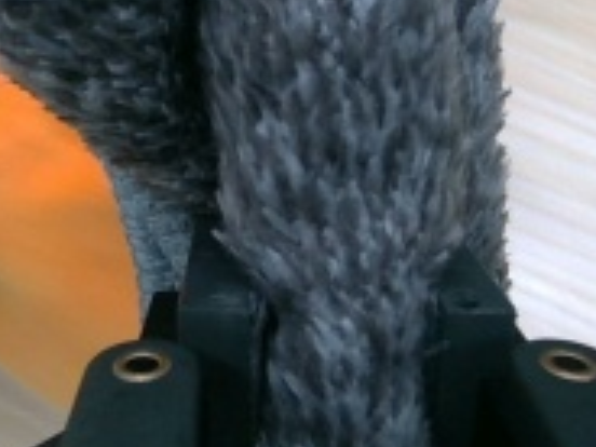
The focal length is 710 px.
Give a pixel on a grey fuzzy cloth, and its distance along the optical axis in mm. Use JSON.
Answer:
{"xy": [332, 46], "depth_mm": 71}

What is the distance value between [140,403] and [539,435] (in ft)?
0.120

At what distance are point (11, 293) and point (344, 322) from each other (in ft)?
0.316

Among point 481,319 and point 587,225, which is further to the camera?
point 587,225

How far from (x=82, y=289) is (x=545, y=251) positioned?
165 millimetres

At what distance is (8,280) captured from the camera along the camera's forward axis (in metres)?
0.144

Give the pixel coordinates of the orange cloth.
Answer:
(21,257)

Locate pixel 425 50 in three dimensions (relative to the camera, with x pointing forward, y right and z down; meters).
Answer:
(0.074, 0.013, -0.018)

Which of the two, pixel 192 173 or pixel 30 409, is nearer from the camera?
pixel 192 173

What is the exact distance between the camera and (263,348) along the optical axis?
0.257 ft

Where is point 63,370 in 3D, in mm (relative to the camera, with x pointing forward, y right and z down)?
(151, -51, 32)

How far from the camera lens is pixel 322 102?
72 millimetres

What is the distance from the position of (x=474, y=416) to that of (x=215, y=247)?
3.6cm

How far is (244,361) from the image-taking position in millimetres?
75

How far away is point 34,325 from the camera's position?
0.147 m

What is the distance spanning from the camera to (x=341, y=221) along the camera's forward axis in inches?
2.93

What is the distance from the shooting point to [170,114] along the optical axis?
3.31 inches

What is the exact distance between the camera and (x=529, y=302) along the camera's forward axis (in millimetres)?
236

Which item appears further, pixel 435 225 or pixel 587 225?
pixel 587 225
